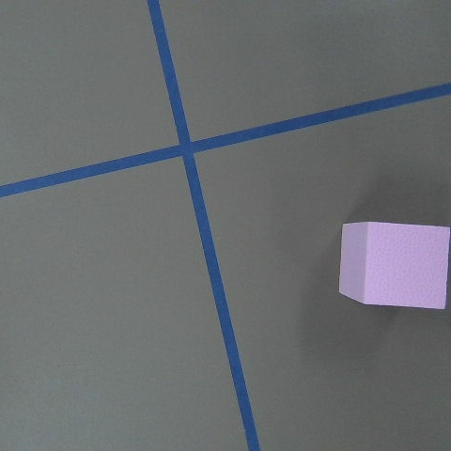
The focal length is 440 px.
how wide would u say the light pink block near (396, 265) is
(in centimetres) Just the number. 8.1
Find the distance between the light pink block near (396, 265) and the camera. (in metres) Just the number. 0.318
